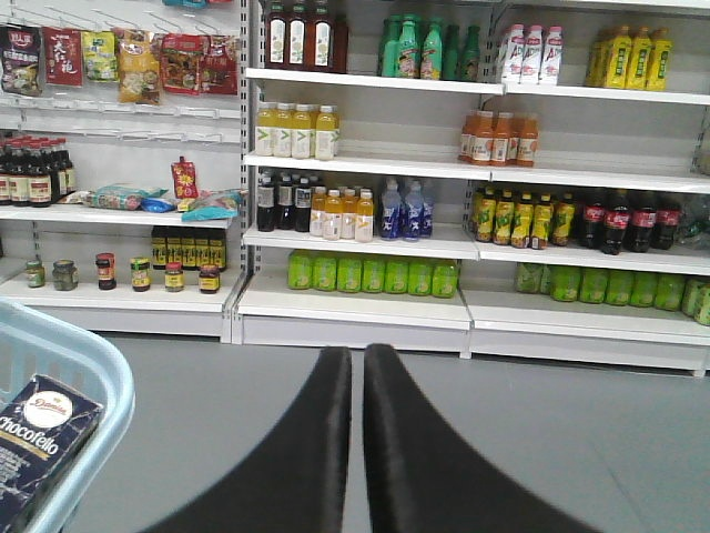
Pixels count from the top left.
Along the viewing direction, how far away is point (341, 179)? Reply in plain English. Measured from the camera, point (341, 179) is 7.1 ft away.
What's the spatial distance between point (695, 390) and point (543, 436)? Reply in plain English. The real-world distance between point (695, 390) and point (543, 436) is approximately 2.4 ft.
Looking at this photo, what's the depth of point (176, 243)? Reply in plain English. The z-distance from the camera to point (176, 243) is 7.2 ft.
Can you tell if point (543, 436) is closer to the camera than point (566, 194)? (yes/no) yes
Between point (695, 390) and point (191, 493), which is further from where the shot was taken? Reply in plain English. Of the pair point (191, 493) and point (695, 390), the one farther out is point (695, 390).
